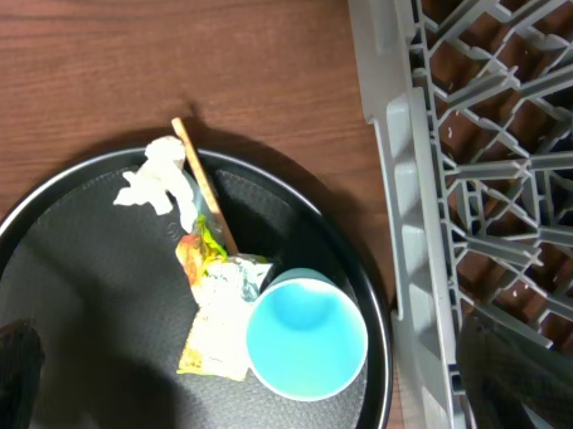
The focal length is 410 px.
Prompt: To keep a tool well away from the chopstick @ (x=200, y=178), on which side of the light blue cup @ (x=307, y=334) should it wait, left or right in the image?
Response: Right

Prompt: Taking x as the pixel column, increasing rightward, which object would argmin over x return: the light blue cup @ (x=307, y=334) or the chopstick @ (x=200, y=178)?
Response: The chopstick

